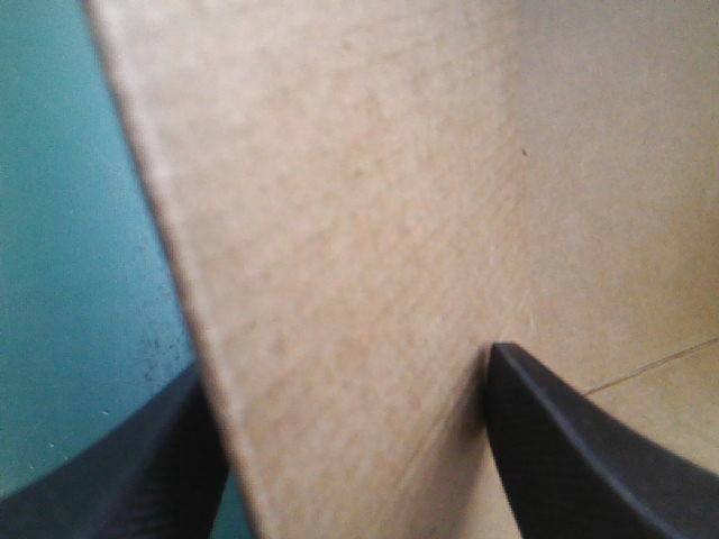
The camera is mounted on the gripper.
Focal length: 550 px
Q: The surface at <76, 332> closer than 53 cm to the lens? Yes or no?
A: yes
Q: How far is the surface at <201, 490> from the surface at <166, 431>? Give it in centimetres. A rough figure will do.
A: 2
Q: Report the depth value at the surface at <166, 431>. Give it in centimetres. A rough figure will do.
A: 8
Q: I'd like to know the distance between the surface at <98, 473> and the surface at <598, 506>. Give it in centimetres. A rough figure will do.
A: 6
Q: If I'm looking through this camera, how far away is the surface at <98, 473>? Give it in centimetres. A rough figure will do.
A: 7
Q: Which of the surface at <201, 490> and the surface at <140, 522> is at the greater distance from the camera?
A: surface at <201, 490>
Q: I'd like the distance from the camera to the surface at <167, 451>. Give it in centimetres. A rough figure will do.
A: 8
Q: I'd like the distance from the camera to the surface at <598, 506>. Give it in centimetres. A rough figure will do.
A: 7
